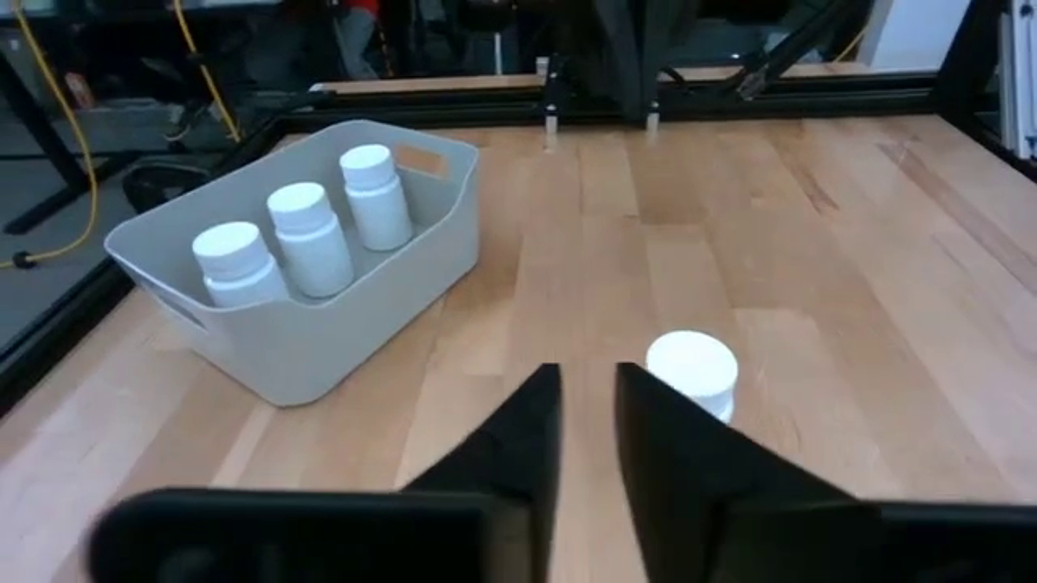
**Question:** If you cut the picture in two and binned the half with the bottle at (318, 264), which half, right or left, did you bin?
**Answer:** left

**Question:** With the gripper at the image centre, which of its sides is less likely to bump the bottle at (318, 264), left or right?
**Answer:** right

